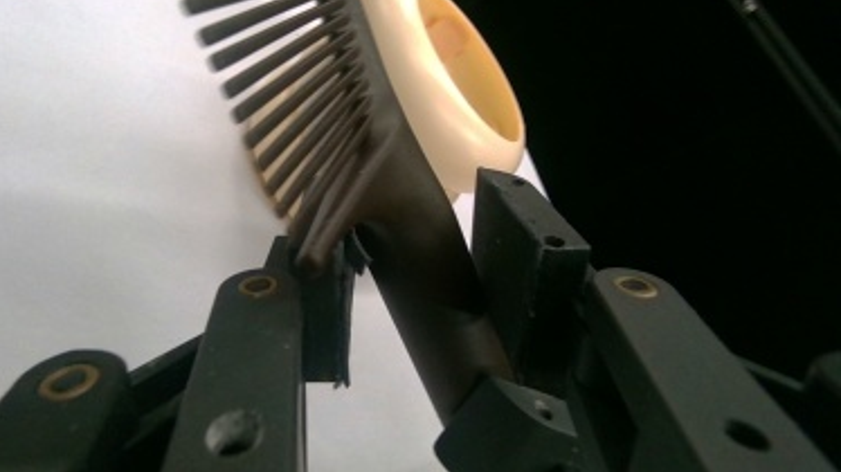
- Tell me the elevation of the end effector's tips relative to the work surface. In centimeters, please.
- The tips are 10.2 cm up.
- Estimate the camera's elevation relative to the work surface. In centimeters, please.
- The camera is at 15.8 cm.
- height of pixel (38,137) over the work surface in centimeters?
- Its height is 0.0 cm.
